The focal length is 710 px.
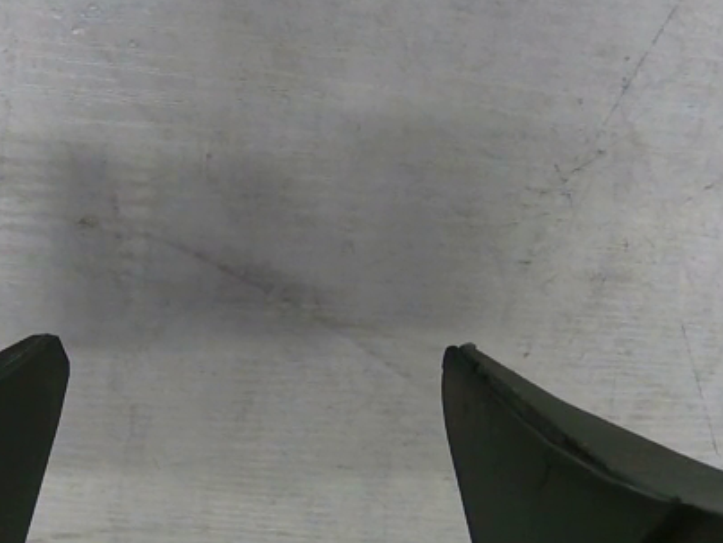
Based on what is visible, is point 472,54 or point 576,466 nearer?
point 576,466

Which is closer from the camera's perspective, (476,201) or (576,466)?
(576,466)

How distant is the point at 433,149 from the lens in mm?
160

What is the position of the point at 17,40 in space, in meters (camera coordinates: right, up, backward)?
(-0.070, 0.047, -0.135)

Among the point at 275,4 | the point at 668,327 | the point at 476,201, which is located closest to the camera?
the point at 275,4

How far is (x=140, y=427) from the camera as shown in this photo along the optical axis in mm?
180

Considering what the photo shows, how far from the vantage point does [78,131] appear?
14.5 centimetres

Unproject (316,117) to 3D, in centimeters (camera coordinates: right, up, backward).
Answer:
(-1.0, 3.3, -15.3)

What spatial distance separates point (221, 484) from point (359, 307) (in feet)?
0.216

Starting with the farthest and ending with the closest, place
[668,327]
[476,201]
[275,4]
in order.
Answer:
1. [668,327]
2. [476,201]
3. [275,4]

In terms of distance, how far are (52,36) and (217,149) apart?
4.1 cm

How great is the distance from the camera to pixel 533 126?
0.531 ft

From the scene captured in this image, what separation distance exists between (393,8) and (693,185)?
0.274 ft

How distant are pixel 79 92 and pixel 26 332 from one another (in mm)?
61

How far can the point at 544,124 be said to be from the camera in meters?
0.162

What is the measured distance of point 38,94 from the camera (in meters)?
0.141

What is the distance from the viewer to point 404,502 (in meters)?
0.205

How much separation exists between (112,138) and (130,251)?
0.088ft

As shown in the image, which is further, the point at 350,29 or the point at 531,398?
the point at 350,29

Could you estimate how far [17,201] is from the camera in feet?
0.490

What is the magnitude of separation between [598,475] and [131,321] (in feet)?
0.388

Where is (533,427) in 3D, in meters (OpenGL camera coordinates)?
(0.023, -0.022, -0.101)

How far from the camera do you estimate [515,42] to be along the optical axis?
0.153 metres
